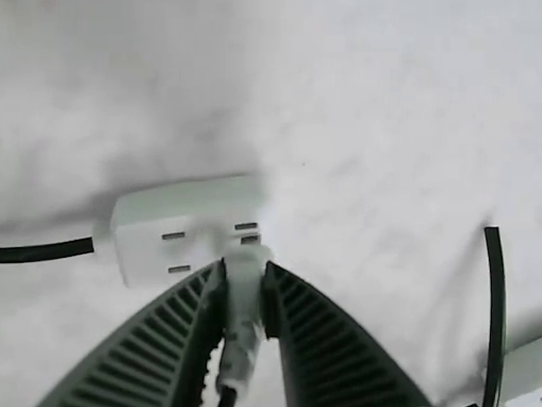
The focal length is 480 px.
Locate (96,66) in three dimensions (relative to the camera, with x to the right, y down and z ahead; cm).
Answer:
(-5.0, -4.0, 13.7)

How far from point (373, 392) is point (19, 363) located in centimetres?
15.1

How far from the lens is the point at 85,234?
0.163 m

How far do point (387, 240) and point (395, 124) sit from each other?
0.045m

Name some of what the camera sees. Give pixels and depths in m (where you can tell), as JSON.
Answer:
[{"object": "white two-prong plug", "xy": [241, 300], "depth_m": 0.122}, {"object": "white outlet block", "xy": [176, 222], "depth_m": 0.156}, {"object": "black cable", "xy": [495, 305]}]

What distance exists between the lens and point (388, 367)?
9.2 cm

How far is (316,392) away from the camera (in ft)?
0.289

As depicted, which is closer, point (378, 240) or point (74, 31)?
point (74, 31)

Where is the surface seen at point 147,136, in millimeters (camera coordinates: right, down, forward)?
(-38, -21, 148)

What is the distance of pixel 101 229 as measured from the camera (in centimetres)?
16.0

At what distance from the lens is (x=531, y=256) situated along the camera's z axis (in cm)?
18.9

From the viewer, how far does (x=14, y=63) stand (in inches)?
5.30

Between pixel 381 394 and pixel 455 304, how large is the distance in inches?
4.77

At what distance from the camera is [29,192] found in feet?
0.503

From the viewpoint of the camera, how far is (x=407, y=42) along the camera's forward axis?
145 mm

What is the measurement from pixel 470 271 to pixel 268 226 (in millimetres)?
80
